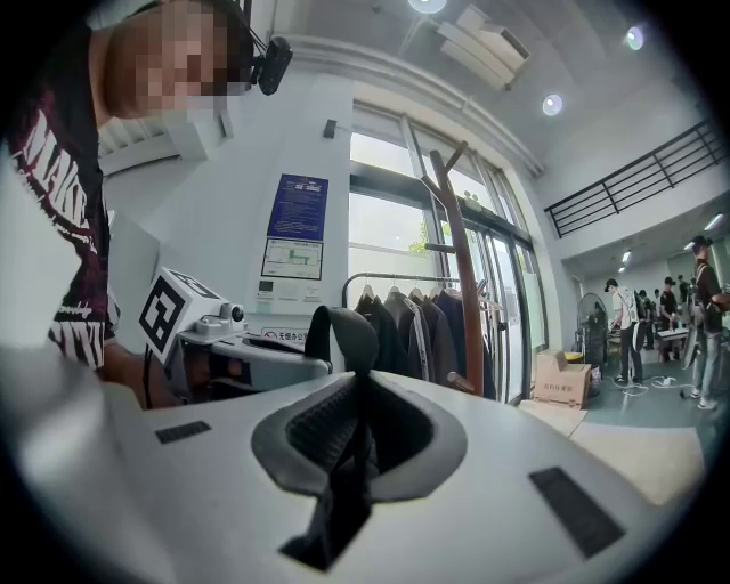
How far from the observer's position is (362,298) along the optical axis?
3.005ft

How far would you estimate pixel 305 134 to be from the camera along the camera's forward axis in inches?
39.52

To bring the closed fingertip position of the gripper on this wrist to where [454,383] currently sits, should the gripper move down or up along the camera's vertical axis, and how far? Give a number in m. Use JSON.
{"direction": "down", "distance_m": 0.095}

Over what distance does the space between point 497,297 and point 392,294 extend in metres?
1.682

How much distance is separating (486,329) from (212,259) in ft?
5.822

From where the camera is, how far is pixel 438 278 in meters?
1.023

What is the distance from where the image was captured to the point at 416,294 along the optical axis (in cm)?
92.2

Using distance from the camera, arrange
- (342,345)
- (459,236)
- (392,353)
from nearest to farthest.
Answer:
(342,345)
(459,236)
(392,353)

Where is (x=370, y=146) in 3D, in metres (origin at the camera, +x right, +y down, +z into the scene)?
(0.062, -1.684, 1.673)

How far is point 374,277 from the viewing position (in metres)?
0.919

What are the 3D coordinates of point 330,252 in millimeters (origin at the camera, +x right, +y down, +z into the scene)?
(-182, -198, 886)

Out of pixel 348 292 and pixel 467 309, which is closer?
pixel 467 309

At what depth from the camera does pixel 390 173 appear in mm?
1490

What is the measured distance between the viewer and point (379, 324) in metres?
0.703

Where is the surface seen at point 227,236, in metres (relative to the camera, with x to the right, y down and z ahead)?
(-0.721, -0.282, 0.744)

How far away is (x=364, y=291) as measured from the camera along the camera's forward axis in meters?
0.895

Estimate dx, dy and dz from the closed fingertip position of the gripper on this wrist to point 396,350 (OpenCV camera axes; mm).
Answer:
(125, 174, 513)

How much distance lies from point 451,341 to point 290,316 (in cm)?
76.0

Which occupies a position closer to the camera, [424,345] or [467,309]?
[467,309]

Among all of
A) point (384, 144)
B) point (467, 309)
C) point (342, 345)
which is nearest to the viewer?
point (342, 345)

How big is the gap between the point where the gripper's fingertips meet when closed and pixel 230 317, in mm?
170

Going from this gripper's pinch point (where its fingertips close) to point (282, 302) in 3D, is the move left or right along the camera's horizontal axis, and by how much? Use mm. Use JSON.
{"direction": "left", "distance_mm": 382}

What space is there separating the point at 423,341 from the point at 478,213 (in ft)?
6.750

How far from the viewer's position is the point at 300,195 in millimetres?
892

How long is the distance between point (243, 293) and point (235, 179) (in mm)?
734

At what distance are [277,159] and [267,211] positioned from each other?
44.4 cm

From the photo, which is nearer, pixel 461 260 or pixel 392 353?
pixel 461 260
